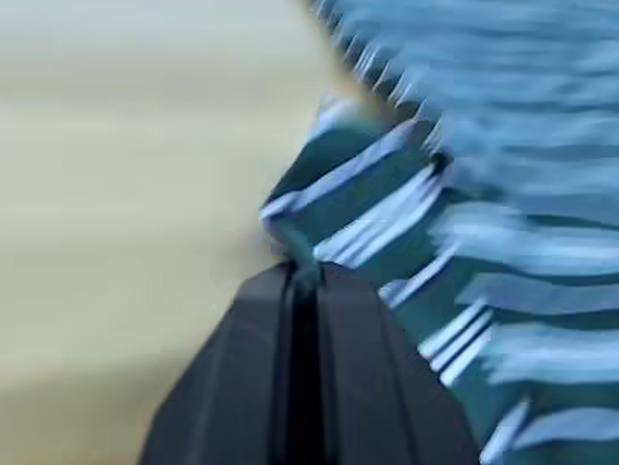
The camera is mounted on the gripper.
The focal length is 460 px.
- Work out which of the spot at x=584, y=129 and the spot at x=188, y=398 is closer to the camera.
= spot at x=188, y=398
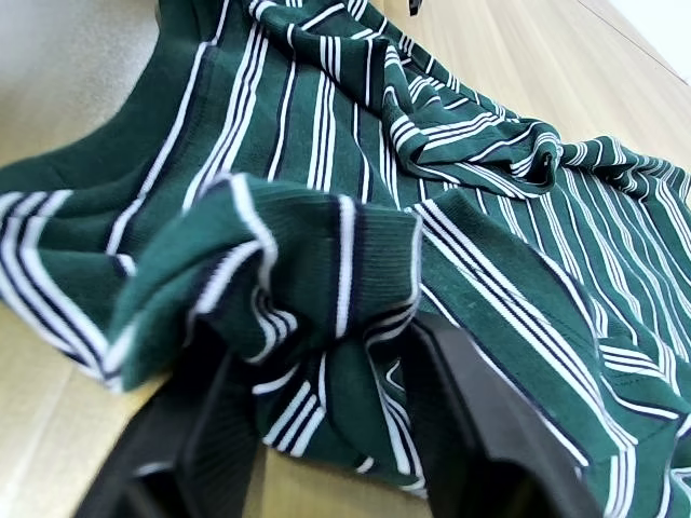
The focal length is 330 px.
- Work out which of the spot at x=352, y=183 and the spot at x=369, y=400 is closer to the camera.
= spot at x=369, y=400
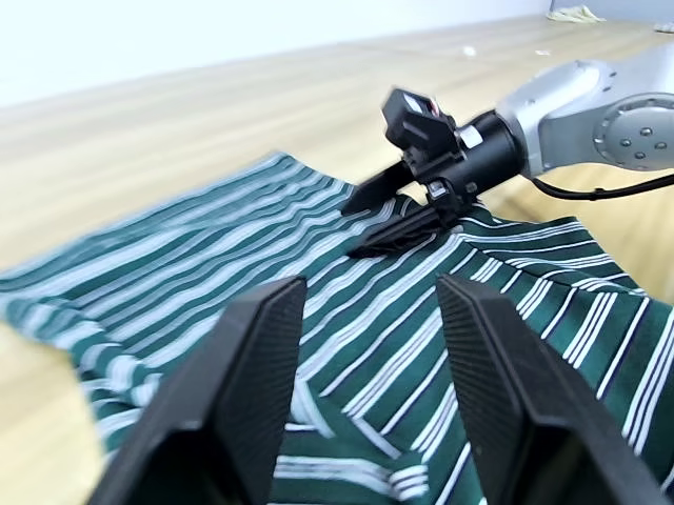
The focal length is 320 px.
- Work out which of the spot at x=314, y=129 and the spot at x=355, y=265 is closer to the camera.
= spot at x=355, y=265
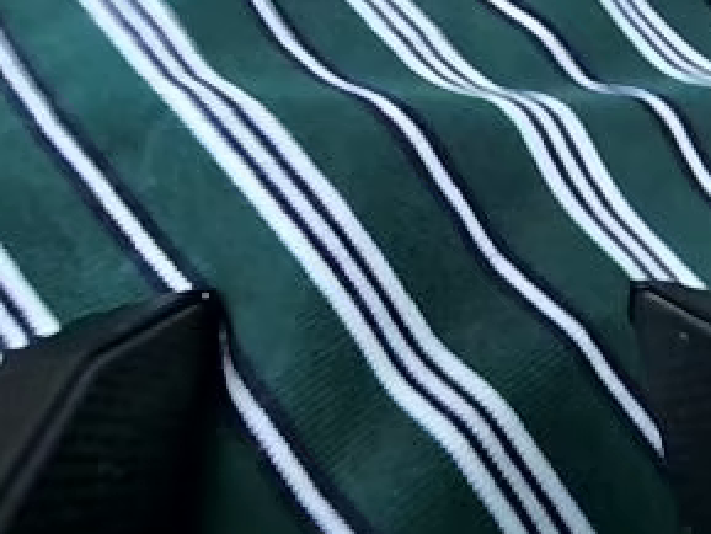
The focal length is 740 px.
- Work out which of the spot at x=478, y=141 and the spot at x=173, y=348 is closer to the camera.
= spot at x=173, y=348
